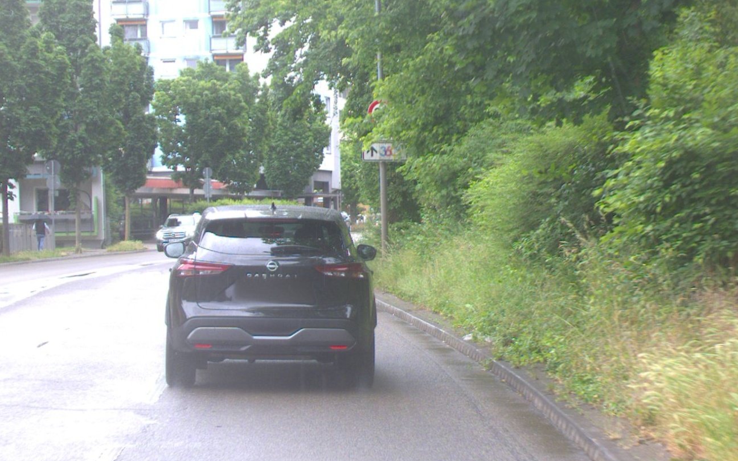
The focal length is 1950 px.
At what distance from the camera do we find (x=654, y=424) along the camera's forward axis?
1258 centimetres

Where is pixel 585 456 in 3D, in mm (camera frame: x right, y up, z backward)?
(1369, -1418, -12301)

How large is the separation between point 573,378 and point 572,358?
695 mm

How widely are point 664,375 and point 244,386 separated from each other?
21.2 feet

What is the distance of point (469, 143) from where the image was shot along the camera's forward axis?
35.3 meters

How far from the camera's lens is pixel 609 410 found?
13.9 meters

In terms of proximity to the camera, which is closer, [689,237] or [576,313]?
[689,237]

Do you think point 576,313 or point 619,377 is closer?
point 619,377

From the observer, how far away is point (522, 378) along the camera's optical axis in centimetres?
1756

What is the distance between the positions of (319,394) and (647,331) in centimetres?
299

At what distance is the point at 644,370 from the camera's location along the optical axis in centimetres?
1367

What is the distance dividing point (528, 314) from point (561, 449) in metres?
8.05

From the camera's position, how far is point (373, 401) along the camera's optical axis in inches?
629

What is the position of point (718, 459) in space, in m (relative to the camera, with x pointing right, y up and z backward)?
(1.91, -1.24, -10.63)

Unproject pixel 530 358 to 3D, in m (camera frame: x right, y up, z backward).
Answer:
(1.51, -1.19, -18.21)

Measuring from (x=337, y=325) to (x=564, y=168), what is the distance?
6.11 m

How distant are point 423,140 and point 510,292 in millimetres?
16375

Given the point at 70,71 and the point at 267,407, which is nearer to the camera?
the point at 267,407

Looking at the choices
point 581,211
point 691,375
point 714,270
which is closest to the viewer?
point 691,375

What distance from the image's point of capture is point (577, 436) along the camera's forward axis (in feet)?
44.3

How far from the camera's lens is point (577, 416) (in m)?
14.2

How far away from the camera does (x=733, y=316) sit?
1341 centimetres

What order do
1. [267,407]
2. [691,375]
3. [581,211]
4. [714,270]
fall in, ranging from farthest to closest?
[581,211] > [267,407] > [714,270] > [691,375]
